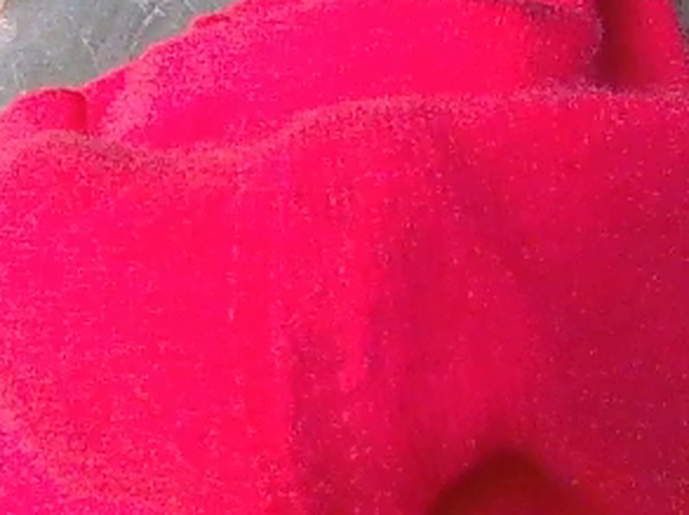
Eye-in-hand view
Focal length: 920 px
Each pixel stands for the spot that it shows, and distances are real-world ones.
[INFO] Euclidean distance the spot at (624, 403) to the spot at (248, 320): 2.6 cm
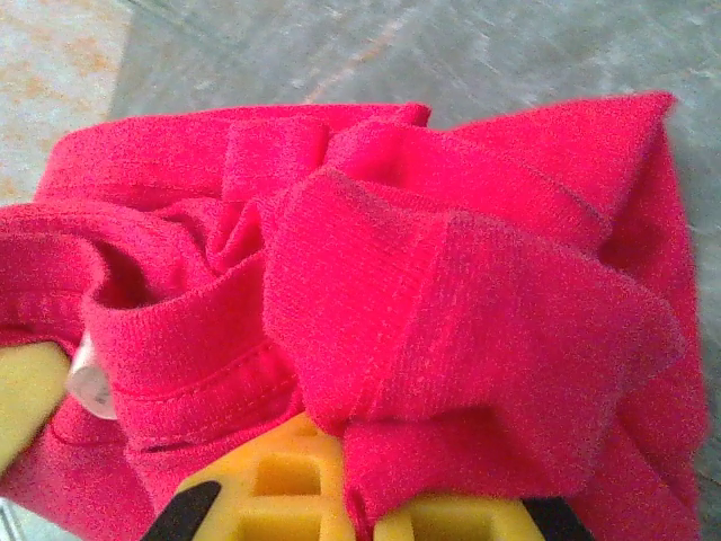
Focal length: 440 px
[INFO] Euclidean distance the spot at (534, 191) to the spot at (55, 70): 73.0 cm
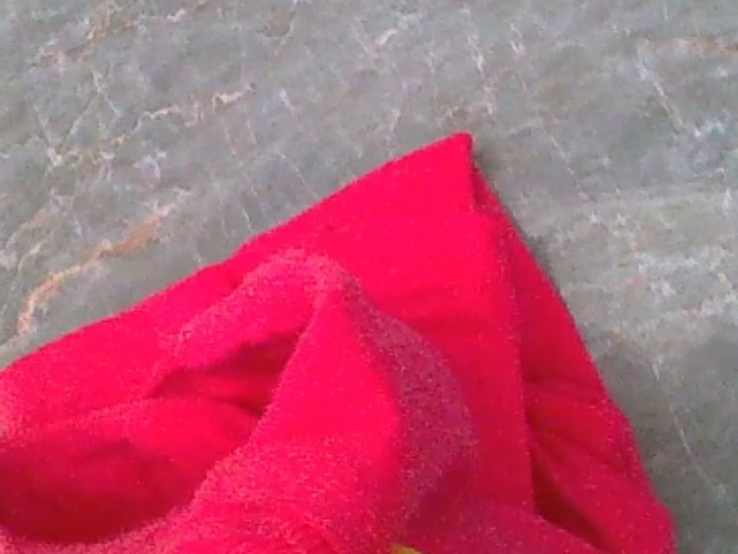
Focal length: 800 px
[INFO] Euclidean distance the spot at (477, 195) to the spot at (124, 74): 15.6 cm
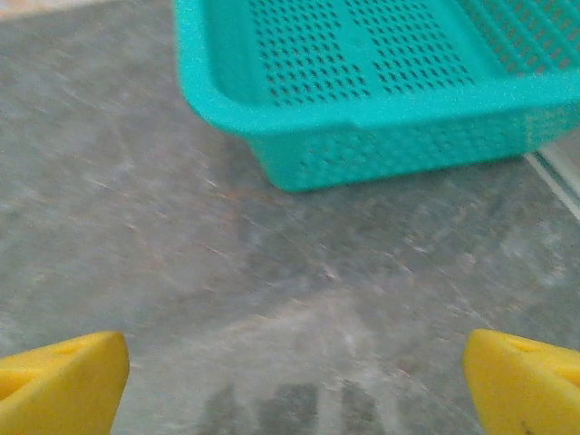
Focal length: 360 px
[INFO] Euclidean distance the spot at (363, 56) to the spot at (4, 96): 29.3 cm
